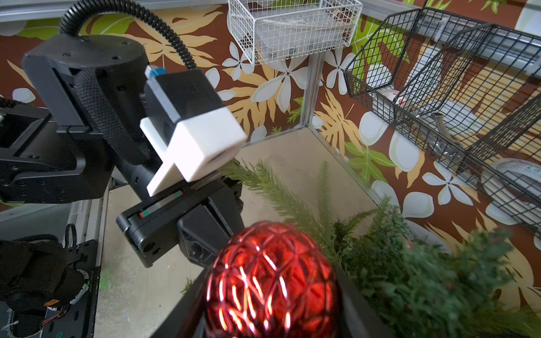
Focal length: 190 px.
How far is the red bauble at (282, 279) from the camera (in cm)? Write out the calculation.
True size ≈ 4.8 cm
Edges: (207, 279), (336, 279)
Size in pixels = 336 - 207 = 129 px
Depth = focal length × true size / size in pixels = 190 × 4.8 / 129 = 7.1 cm
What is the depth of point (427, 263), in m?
0.076
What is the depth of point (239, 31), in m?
0.440
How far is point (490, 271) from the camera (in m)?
0.081
